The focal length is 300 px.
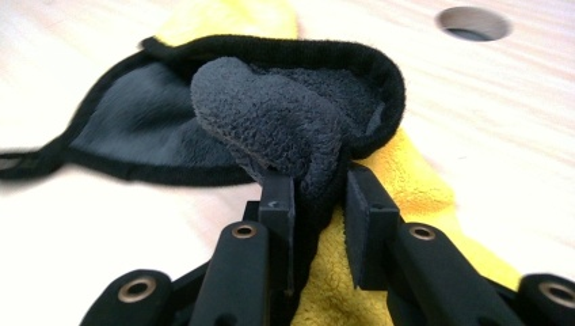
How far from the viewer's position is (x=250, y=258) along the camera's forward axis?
60 millimetres

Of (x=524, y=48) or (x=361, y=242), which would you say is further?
(x=524, y=48)

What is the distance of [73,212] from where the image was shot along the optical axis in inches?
5.61

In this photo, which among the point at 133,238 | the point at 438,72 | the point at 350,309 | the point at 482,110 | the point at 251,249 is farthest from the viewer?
the point at 438,72

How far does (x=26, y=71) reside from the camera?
0.701 feet

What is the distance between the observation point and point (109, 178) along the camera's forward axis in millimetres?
153

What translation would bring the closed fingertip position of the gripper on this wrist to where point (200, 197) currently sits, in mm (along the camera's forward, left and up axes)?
(31, 51, -10)

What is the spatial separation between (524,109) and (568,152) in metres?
0.032

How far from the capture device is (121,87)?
0.563ft

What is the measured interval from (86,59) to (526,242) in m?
0.290

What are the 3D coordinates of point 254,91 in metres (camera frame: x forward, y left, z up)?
(0.095, 0.011, 0.023)

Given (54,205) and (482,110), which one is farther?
(482,110)

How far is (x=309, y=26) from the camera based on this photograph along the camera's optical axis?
227mm

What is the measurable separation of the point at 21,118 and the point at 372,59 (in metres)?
0.211

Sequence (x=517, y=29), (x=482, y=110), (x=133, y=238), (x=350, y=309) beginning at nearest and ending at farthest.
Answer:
(x=350, y=309) < (x=133, y=238) < (x=482, y=110) < (x=517, y=29)

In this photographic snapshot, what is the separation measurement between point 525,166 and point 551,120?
0.129 feet

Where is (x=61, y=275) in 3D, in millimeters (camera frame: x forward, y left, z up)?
(125, 96, -48)

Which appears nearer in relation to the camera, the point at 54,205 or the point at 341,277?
the point at 341,277

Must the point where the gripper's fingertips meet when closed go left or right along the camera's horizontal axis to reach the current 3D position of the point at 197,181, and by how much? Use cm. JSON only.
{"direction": "left", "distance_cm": 5.1}

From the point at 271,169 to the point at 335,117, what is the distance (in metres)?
0.027

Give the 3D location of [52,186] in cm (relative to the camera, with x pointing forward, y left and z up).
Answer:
(15.2, 12.2, -1.3)

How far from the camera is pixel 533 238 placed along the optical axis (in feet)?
0.403

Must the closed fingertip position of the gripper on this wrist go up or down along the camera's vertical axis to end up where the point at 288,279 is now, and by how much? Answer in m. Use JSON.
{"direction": "down", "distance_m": 0.024}

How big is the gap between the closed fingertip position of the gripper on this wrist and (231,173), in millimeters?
44

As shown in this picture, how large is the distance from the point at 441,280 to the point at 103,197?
15.2cm

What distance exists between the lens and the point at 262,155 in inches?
3.70

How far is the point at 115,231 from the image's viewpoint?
0.135m
